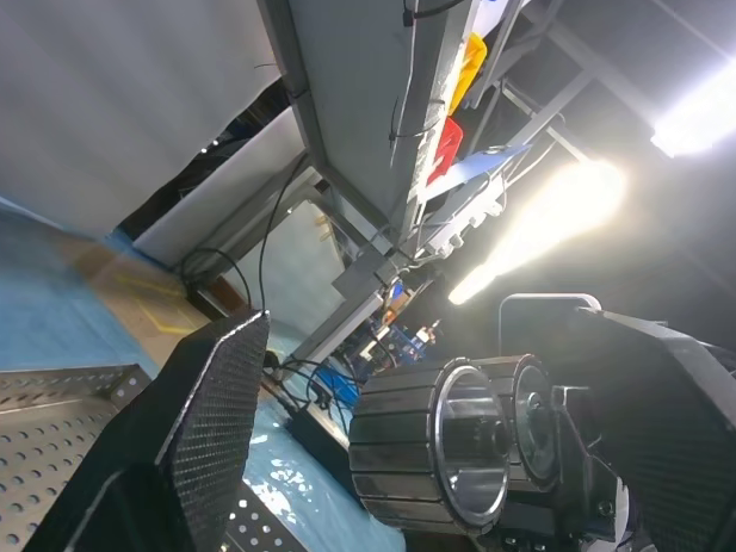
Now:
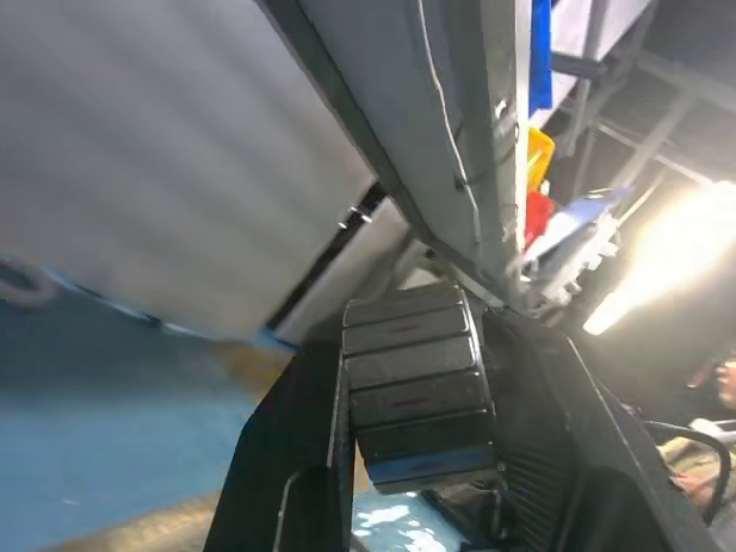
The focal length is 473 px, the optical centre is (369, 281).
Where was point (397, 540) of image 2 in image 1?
[260, 467]
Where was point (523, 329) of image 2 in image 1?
on the gripper
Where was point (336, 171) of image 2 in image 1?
[235, 48]
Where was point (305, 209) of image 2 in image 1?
[191, 86]
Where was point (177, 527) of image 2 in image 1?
out of view
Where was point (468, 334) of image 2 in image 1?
moved
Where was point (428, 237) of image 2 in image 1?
[324, 162]
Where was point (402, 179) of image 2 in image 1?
[310, 78]
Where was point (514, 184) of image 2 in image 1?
[452, 65]
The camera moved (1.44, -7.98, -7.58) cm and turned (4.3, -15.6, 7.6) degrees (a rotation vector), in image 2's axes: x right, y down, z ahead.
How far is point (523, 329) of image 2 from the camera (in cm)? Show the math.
Match in image 1: it moves with the camera, so can't triangulate
Depth by eye ≈ 8.2 cm
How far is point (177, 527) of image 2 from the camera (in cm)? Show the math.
Match in image 1: out of view, so can't triangulate
Depth by eye ≈ 36.7 cm
